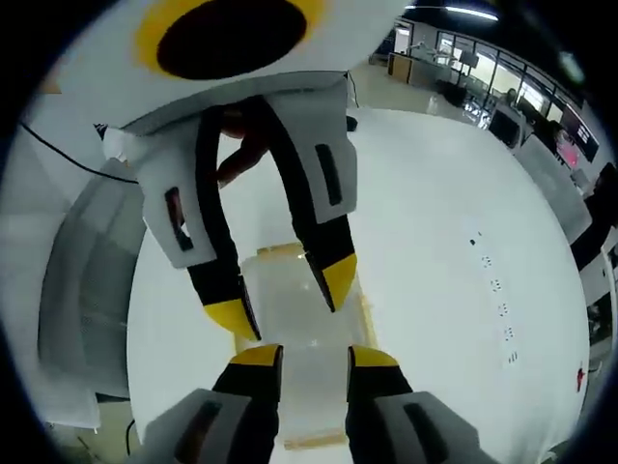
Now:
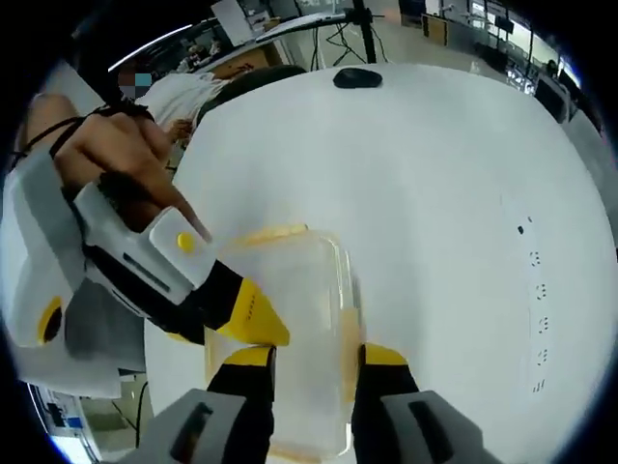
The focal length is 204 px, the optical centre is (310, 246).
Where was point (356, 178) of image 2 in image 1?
hidden
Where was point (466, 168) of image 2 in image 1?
[427, 198]
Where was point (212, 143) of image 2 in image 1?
hidden
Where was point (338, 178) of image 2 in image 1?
hidden
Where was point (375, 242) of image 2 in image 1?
[362, 257]
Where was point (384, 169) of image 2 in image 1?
[363, 201]
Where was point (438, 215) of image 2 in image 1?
[408, 234]
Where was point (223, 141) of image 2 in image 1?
hidden
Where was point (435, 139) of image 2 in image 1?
[402, 176]
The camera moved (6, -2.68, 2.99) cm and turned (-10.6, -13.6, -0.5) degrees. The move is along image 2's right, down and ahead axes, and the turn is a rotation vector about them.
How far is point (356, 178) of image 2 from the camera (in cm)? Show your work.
Same point in image 1: hidden, so can't triangulate
Depth ≈ 23.8 cm
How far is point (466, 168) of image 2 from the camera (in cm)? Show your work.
Same point in image 1: (427, 198)
Lens distortion: too large to triangulate
Depth ≈ 20.1 cm
